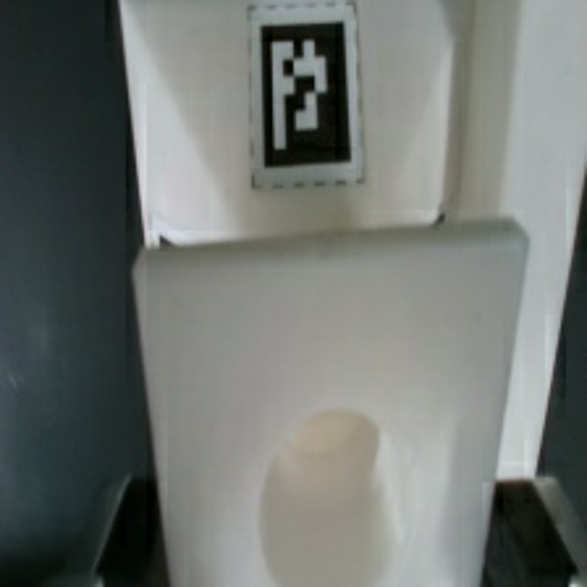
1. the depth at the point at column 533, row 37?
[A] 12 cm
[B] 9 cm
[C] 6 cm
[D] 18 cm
B
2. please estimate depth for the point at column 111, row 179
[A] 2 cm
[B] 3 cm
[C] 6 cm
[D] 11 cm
D
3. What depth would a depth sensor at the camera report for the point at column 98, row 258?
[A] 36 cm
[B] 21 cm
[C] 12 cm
C
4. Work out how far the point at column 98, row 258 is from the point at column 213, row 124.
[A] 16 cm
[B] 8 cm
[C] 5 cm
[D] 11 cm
C
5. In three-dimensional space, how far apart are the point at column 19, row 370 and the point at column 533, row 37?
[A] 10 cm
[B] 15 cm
B
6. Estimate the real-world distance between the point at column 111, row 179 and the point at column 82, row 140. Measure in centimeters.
1 cm
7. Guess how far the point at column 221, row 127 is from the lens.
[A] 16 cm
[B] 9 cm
B
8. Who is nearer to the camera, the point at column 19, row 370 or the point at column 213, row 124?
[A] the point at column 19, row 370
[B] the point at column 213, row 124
B
